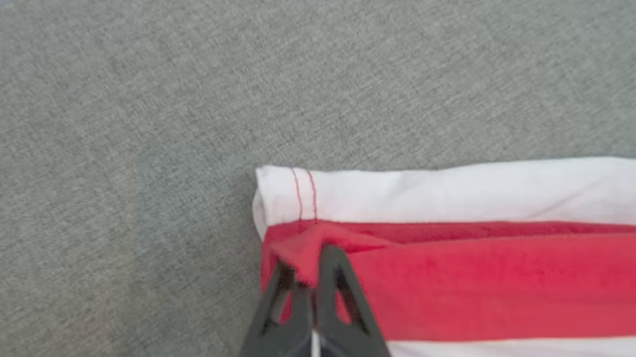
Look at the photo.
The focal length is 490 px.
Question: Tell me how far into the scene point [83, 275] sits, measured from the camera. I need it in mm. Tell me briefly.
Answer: About 137 mm from the camera.

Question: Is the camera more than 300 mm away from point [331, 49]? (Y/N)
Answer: N

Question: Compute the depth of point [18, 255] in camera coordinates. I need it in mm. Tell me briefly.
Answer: The depth is 135 mm.

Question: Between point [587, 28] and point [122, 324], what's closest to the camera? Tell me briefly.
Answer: Point [122, 324], it seems.

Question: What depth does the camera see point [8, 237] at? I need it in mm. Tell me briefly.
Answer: Approximately 135 mm.

